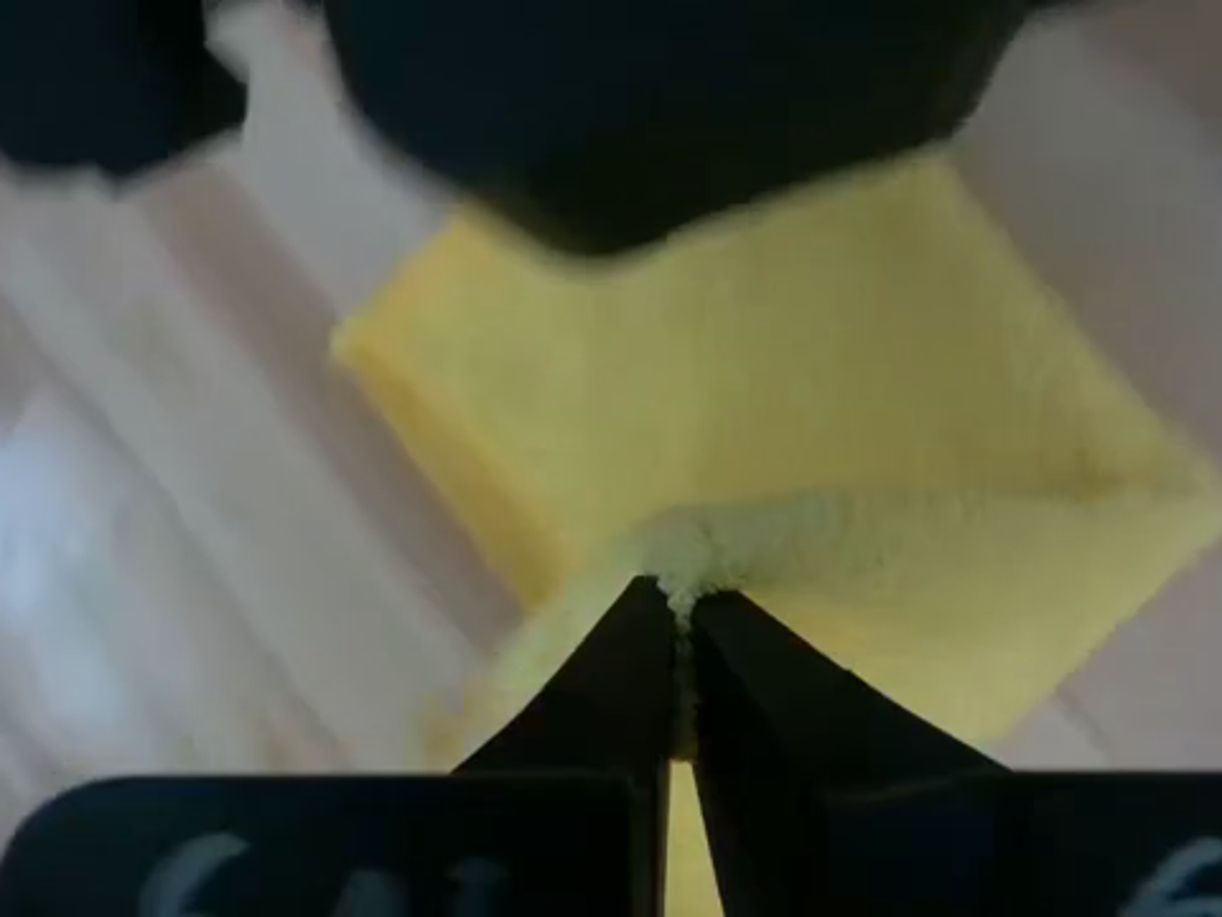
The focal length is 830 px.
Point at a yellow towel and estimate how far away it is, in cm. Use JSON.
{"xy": [798, 411], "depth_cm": 19.6}
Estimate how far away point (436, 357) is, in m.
0.238
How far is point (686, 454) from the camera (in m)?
0.211
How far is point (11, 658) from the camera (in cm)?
37.0
